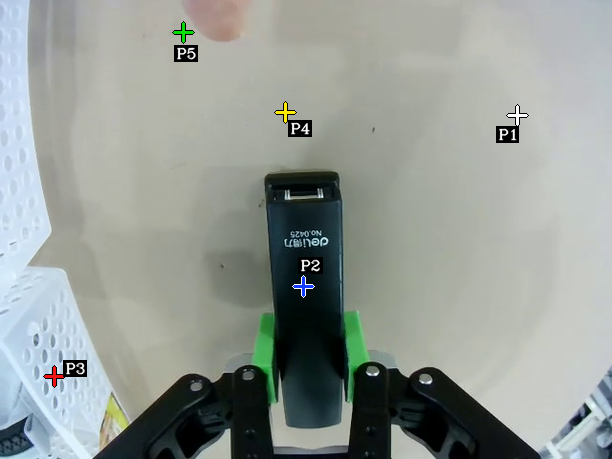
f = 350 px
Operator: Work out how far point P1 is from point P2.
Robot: 0.131 metres
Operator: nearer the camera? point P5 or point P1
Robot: point P5
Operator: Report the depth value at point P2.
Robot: 0.120 metres
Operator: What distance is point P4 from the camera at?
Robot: 0.138 metres
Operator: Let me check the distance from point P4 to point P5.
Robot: 0.056 metres
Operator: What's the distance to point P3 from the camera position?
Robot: 0.133 metres
